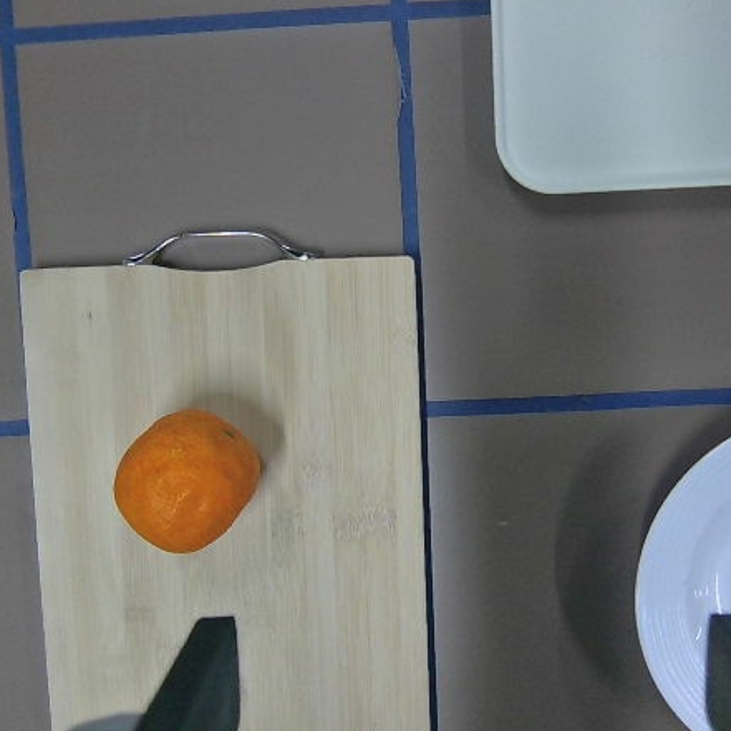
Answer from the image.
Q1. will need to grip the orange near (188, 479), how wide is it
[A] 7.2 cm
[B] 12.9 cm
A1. A

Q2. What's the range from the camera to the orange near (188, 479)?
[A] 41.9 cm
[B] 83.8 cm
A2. A

